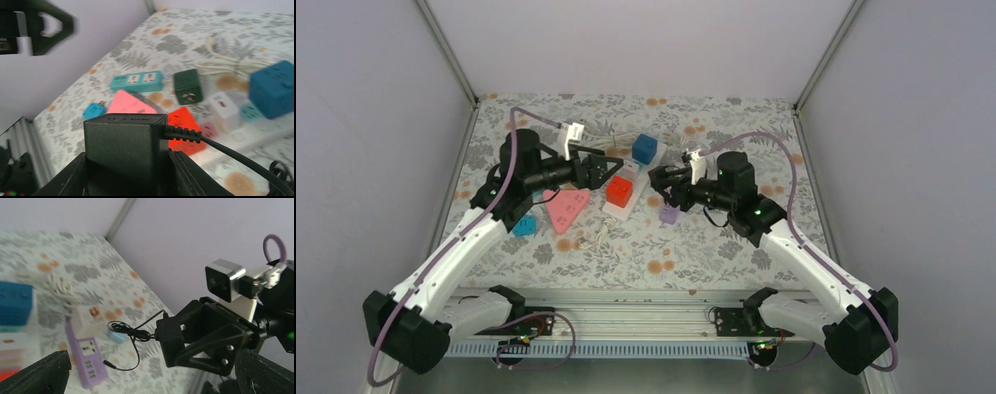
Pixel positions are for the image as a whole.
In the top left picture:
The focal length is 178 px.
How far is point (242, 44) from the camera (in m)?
0.45
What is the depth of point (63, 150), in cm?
49.5
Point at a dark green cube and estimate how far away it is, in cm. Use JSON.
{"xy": [187, 86], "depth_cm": 37.2}
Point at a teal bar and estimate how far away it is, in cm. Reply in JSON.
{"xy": [136, 81], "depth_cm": 49.5}
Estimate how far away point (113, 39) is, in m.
0.79
